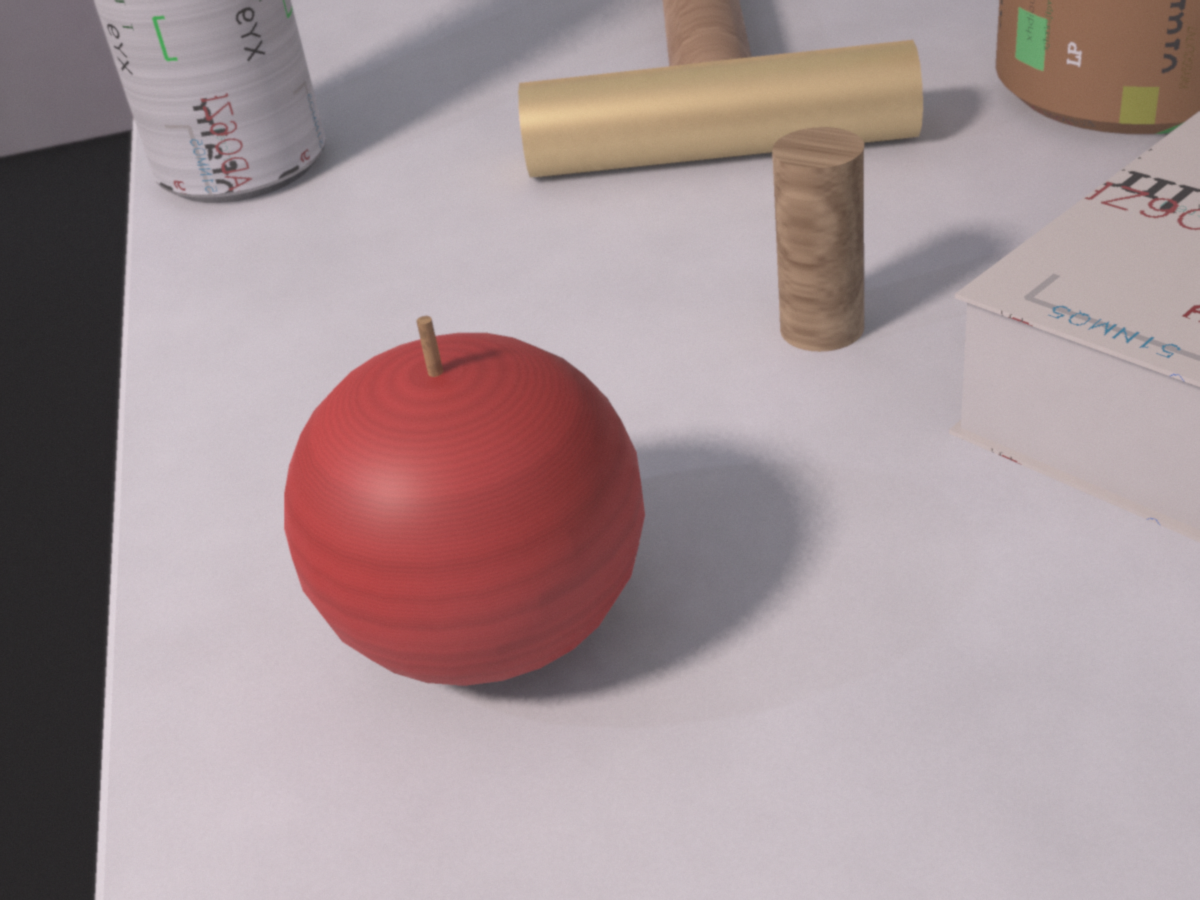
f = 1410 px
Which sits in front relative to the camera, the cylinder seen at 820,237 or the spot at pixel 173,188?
The cylinder seen at 820,237 is the nearer one.

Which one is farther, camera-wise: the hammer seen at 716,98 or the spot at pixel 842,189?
Looks like the hammer seen at 716,98.

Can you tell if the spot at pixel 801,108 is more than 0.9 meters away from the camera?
No

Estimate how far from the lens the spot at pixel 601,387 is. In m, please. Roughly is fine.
0.32 meters, roughly.

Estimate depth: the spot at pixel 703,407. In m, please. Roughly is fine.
That's 0.31 meters.

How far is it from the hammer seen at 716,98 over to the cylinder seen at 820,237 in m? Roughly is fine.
It comes to 0.10 meters.

